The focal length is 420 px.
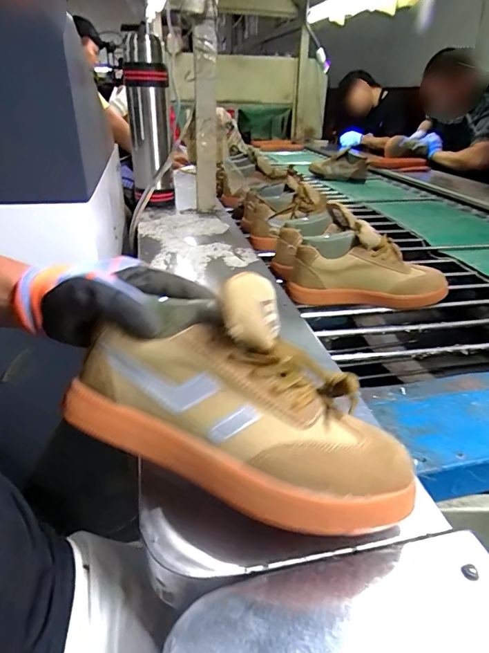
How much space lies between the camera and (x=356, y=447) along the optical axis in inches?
11.51

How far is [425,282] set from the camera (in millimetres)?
727

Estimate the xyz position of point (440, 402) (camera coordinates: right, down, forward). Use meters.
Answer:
(0.219, 0.085, 0.464)

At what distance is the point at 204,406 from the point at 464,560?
0.702 ft

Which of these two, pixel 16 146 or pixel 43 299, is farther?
pixel 16 146

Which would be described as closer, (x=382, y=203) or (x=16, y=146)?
(x=16, y=146)

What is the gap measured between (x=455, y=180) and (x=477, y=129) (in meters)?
0.283

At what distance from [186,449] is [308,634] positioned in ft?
0.449

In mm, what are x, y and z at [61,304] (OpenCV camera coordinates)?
(-146, -18, 331)

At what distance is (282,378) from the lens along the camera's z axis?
30.6 centimetres

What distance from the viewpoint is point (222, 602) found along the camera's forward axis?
27.2 cm

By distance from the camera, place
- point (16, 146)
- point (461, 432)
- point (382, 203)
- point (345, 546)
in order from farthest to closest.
point (382, 203) → point (16, 146) → point (461, 432) → point (345, 546)

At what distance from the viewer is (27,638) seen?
0.277 metres

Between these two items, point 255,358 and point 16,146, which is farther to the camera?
point 16,146

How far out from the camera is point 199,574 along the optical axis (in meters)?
0.291

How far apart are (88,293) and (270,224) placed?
2.272ft

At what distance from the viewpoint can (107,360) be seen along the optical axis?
326 mm

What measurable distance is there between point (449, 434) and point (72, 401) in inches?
14.10

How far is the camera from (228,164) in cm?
118.8

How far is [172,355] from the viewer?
308 millimetres

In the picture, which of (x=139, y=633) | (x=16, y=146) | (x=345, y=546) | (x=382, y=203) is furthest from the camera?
(x=382, y=203)

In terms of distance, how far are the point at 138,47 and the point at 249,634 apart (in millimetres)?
1281

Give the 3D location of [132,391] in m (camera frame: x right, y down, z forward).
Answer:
(-0.086, 0.049, 0.318)
